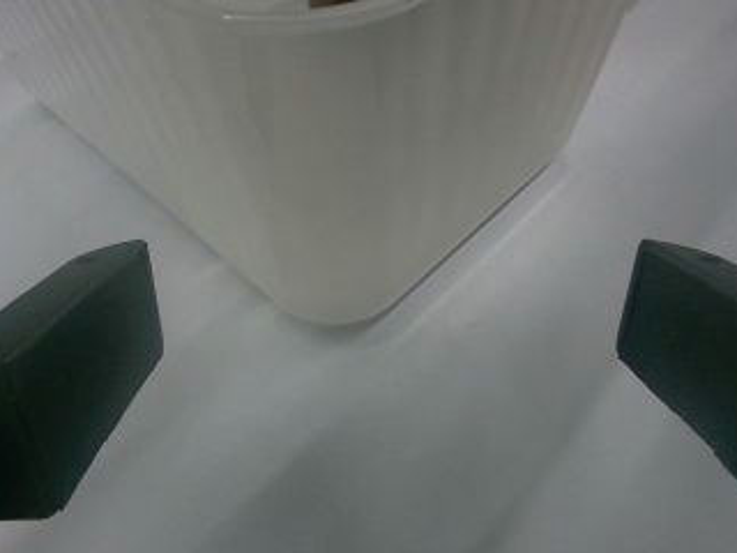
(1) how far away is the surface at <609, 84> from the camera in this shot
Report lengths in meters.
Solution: 0.226m.
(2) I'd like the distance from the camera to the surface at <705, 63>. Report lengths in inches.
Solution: 9.3in.
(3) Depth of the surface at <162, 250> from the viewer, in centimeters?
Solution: 17.0cm.
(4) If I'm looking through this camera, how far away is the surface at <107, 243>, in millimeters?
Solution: 173mm.
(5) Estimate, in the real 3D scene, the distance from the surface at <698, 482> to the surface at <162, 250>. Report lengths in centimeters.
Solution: 16.7cm.
